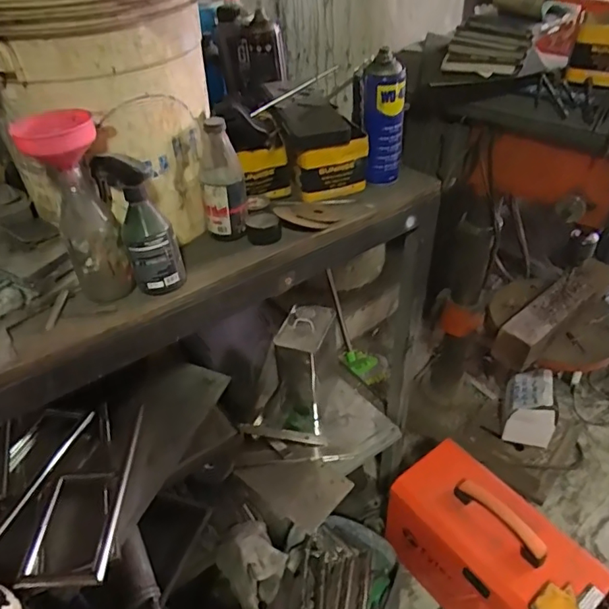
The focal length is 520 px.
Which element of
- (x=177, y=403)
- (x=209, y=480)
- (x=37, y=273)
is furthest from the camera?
(x=209, y=480)

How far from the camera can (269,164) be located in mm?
816

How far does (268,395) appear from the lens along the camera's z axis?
140.0 centimetres

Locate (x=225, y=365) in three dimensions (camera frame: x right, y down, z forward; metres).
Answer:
(-0.189, 0.145, 1.238)

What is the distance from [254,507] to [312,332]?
0.41 meters

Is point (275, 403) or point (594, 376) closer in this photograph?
point (275, 403)

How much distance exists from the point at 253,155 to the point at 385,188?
0.736 ft

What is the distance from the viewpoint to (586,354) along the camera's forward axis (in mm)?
1263

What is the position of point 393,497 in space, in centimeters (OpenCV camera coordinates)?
(21.6, 46.9, 125.7)

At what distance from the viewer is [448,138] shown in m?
1.21

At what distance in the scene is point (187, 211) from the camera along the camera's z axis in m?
0.74

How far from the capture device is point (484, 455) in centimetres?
154.2

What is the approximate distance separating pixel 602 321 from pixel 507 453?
484mm

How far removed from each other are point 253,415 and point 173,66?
953 millimetres

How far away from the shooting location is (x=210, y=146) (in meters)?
0.70

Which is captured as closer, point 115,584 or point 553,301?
point 115,584

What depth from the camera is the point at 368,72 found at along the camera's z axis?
2.567 ft

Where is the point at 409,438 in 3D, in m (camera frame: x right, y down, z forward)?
(0.347, 0.442, 1.710)

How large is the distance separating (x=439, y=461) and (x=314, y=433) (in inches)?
12.02

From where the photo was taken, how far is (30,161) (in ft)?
2.12

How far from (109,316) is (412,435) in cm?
129.6

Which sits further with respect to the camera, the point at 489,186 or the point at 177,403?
the point at 489,186

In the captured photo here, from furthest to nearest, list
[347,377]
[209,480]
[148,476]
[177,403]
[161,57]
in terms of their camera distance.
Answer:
[347,377] → [209,480] → [177,403] → [148,476] → [161,57]
